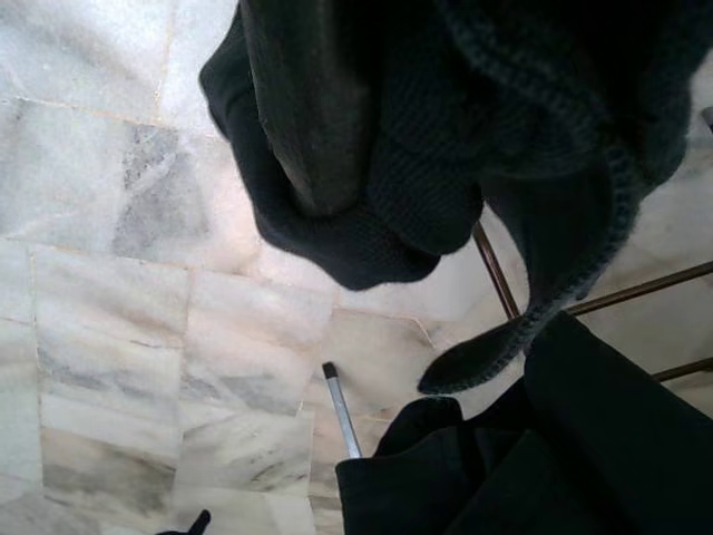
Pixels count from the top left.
depth reading for the surface at (205, 484): 45.7 in.
depth diff the surface at (369, 323) - the surface at (123, 222): 5.6 in.
range the surface at (123, 222) to the surface at (81, 506): 35.6 in.
the surface at (222, 254) distance from viewpoint: 31.1 in.
nearer to lens (the surface at (269, 411) / the surface at (81, 506)): The surface at (269, 411).
